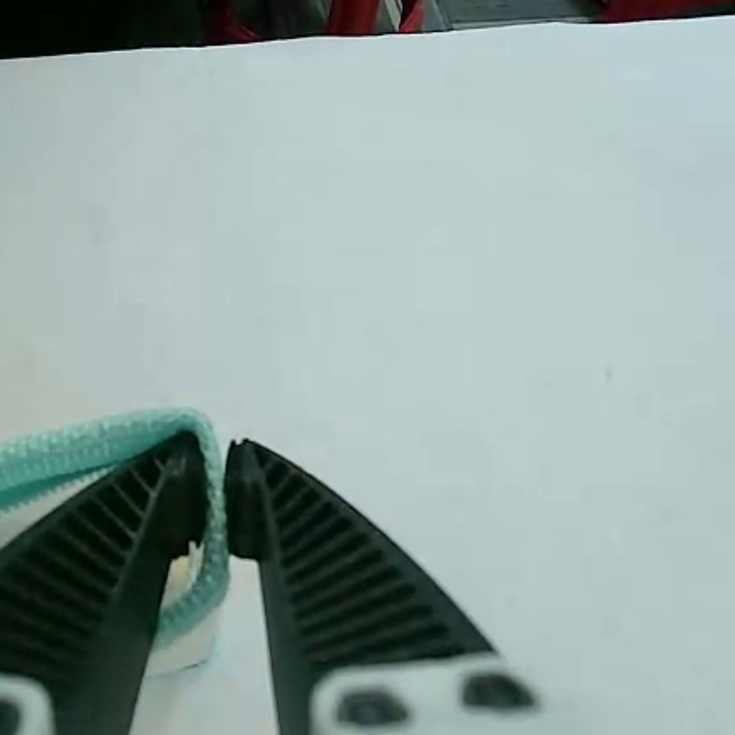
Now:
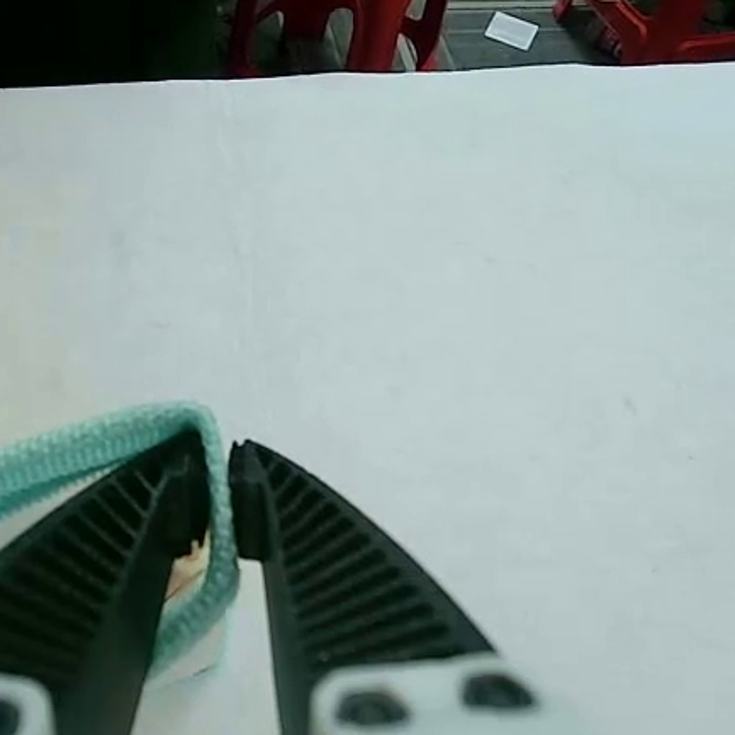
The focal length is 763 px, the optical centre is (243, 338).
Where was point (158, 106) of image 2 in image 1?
[133, 80]
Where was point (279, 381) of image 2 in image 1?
[262, 362]
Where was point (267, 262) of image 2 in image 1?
[248, 241]
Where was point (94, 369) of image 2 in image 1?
[75, 356]
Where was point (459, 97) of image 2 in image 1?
[441, 64]
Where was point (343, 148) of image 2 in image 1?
[324, 120]
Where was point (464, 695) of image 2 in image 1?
on the gripper
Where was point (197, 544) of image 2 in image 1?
moved
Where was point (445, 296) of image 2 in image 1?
[429, 271]
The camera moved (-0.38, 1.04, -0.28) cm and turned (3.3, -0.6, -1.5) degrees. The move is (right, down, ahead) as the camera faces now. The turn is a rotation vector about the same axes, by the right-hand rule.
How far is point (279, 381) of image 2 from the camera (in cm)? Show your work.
Match in image 1: (262, 362)
Lens distortion: small
With the camera's turn undone = (262, 362) rotated by (-3.3, 0.6, 1.5) degrees = (269, 407)
Disparity in y = 407 − 381 = 26 px
Pixels from centre = 407 − 338 = 69 px
Depth = (focal length × move down − pixels from centre × move ahead) ÷ disparity = (763 × 1.04 − 69 × (-0.28)) ÷ 26 = (793.52 − (-19.32)) ÷ 26 = 812.84 ÷ 26 = 31.3 cm
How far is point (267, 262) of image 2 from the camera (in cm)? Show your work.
Match in image 1: (248, 241)
Lens distortion: small
With the camera's turn undone = (248, 241) rotated by (-3.3, 0.6, 1.5) degrees = (258, 286)
Disparity in y = 286 − 262 = 24 px
Pixels from centre = 286 − 338 = -52 px
Depth = (focal length × move down − pixels from centre × move ahead) ÷ disparity = (763 × 1.04 − (-52) × (-0.28)) ÷ 24 = (793.52 − 14.56) ÷ 24 = 778.96 ÷ 24 = 32.5 cm
